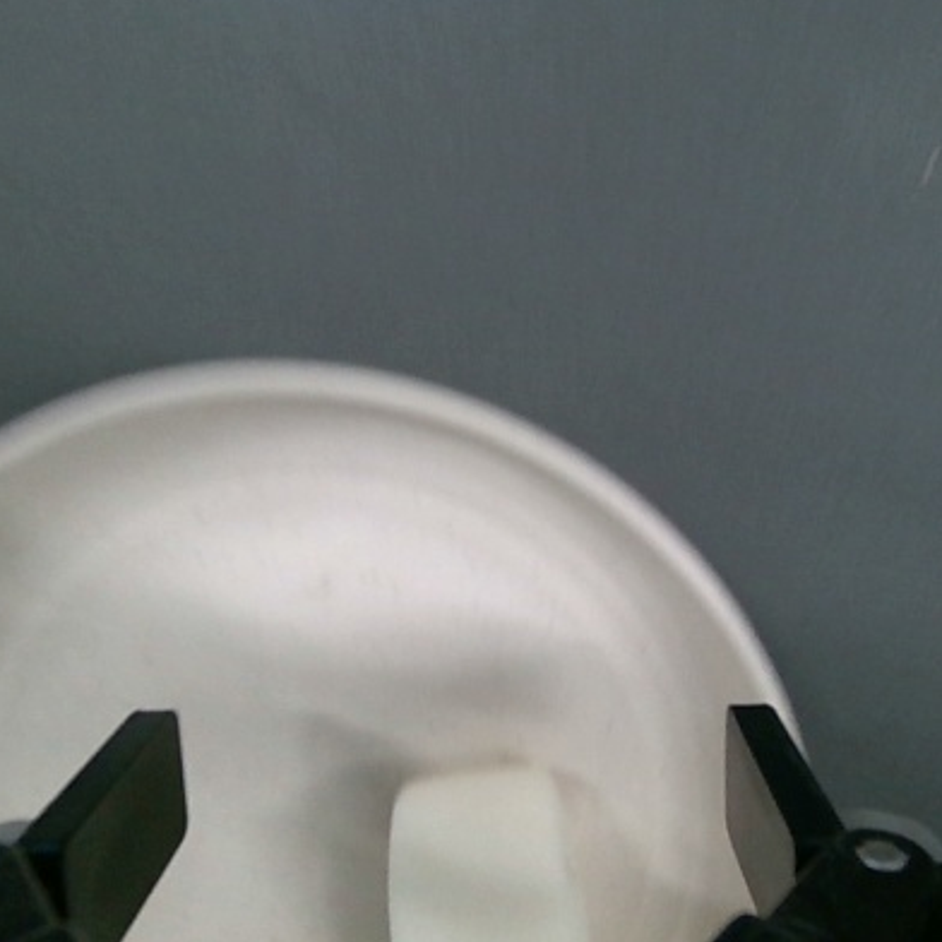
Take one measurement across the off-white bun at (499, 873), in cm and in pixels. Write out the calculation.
True size ≈ 3.5 cm
Endpoints: (388, 873), (570, 873)
Size in the image = 570 - 388 = 182 px
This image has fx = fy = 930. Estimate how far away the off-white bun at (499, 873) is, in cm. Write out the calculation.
Depth = focal length × true size / size in the image = 930 × 3.5 / 182 = 17.9 cm
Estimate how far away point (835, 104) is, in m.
0.179
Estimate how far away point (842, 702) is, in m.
0.196
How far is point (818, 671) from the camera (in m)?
0.195
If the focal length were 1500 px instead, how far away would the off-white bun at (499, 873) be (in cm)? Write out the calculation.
Depth = focal length × true size / size in the image = 1500 × 3.5 / 182 = 28.8 cm
